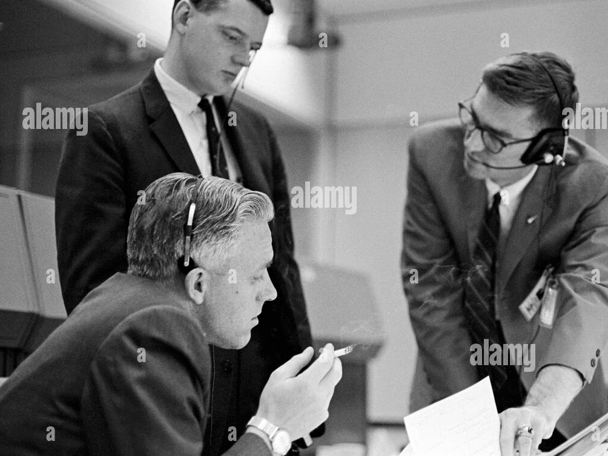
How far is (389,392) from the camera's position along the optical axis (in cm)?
209

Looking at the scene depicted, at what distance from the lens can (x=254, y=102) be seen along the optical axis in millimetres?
2096

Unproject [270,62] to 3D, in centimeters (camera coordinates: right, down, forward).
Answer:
(-8, -39, 208)

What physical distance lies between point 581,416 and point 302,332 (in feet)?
2.09

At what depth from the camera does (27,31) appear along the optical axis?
2221 mm

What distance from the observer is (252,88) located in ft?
6.87

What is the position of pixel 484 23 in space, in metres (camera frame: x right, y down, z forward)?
(0.41, -0.47, 2.01)

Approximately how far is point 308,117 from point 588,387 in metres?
0.92

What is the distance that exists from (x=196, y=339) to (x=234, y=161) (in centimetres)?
62

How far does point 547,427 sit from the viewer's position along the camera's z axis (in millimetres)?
1889

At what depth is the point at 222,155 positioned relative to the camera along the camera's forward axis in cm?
202

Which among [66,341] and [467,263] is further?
[467,263]

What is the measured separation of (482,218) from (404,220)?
0.18 m

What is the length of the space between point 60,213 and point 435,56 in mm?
922

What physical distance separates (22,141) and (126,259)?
1.75 ft

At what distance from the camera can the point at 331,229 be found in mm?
2013

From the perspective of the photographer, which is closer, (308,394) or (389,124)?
(308,394)

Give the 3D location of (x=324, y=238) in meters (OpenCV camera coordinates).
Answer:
(0.05, 0.02, 2.01)

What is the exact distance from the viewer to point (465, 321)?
1998 mm

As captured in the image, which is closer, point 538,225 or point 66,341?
point 66,341

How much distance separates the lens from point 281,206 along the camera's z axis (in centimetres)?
205
